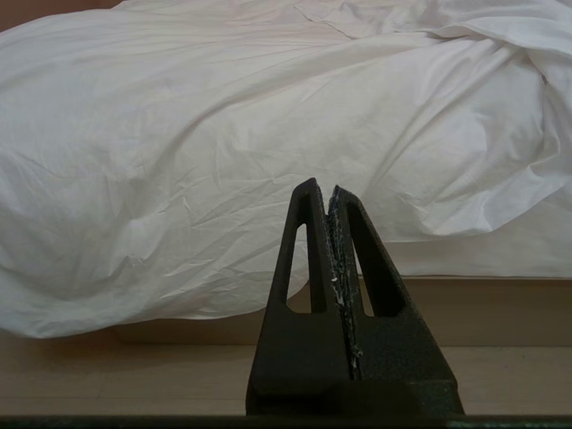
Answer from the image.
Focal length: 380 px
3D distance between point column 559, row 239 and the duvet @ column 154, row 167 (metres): 0.594
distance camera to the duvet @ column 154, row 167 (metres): 0.481
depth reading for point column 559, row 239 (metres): 0.569
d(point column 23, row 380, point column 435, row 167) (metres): 0.914
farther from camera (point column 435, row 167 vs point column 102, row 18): point column 102, row 18
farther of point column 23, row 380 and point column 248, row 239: point column 23, row 380
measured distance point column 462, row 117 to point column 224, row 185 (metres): 0.310
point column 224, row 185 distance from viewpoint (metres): 0.473
